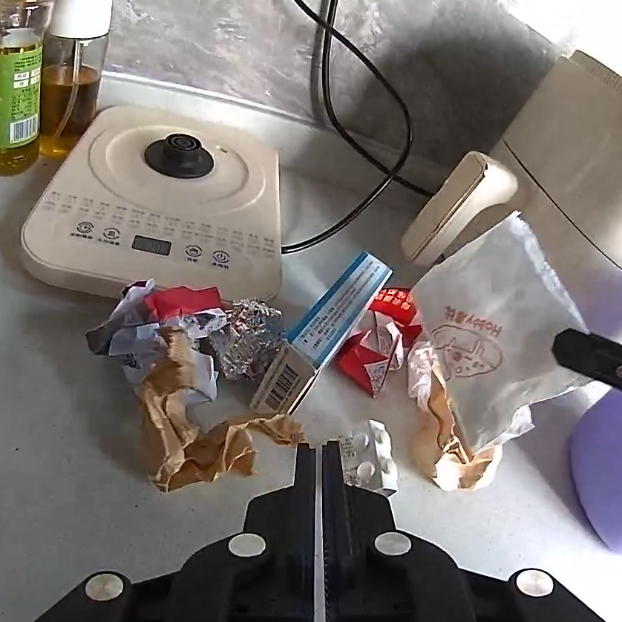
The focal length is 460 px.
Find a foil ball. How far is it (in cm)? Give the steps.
Position in the image: (251, 332)
Edge pixels: (224, 378), (265, 303)
Size in the image = √((265 - 224)² + (378 - 303)²) = 85 px
Physical size ≈ 4.5 cm
Distance from the camera = focal length × physical size / size in the image = 460 × 4.5 / 85 = 24.4 cm
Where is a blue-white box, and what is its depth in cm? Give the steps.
Position in the image: (329, 329)
Edge pixels: (299, 322), (338, 349)
Size in the image = √((338 - 299)² + (349 - 322)²) = 47 px
Physical size ≈ 2.3 cm
Distance from the camera = focal length × physical size / size in the image = 460 × 2.3 / 47 = 22.5 cm
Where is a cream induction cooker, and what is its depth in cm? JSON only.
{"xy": [158, 208], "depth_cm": 28.8}
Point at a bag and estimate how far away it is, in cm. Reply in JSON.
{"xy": [491, 341], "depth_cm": 21.3}
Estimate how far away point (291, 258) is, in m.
0.351
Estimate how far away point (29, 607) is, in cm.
14.4
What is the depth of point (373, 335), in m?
0.330
